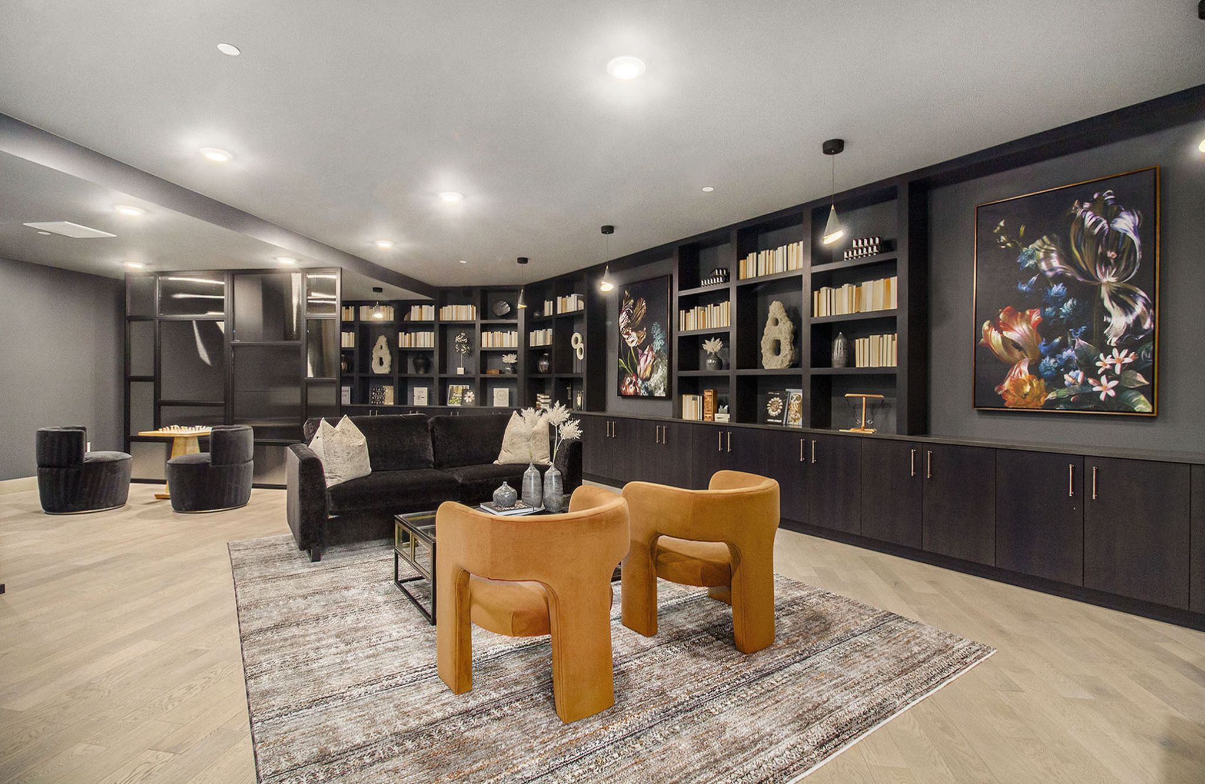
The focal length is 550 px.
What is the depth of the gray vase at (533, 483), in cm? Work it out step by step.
Edge pixels: (532, 463), (532, 507)
True size ≈ 27.4 cm
Apparent size = 507 − 463 = 44 px
Depth = focal length × true size / apparent size = 550 × 27.4 / 44 = 342.5 cm
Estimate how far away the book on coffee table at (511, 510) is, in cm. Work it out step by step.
Edge pixels: (479, 508), (544, 508)
True size ≈ 40.4 cm
Apparent size = 544 − 479 = 65 px
Depth = focal length × true size / apparent size = 550 × 40.4 / 65 = 341.8 cm
